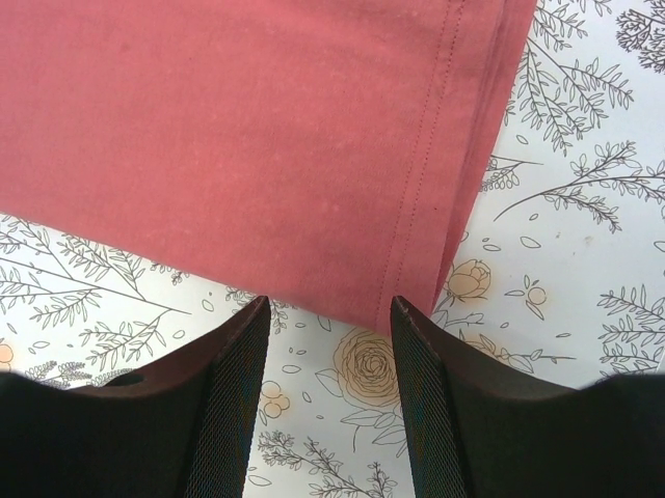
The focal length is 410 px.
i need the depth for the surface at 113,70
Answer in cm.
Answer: 19.4
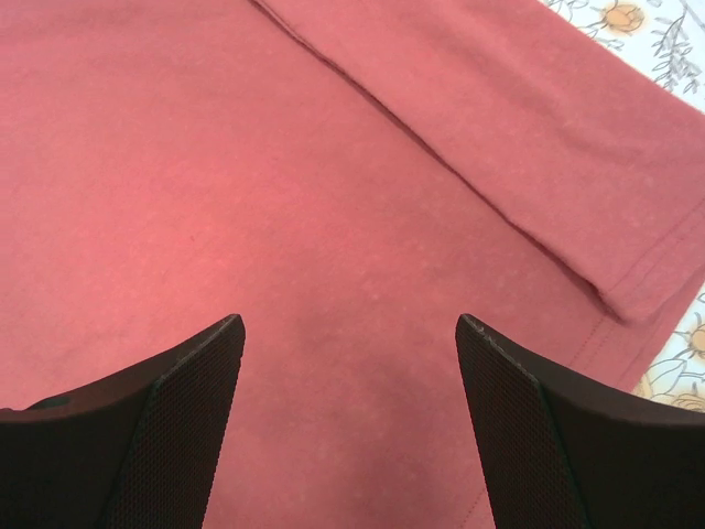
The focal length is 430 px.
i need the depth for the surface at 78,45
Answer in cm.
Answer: 23.4
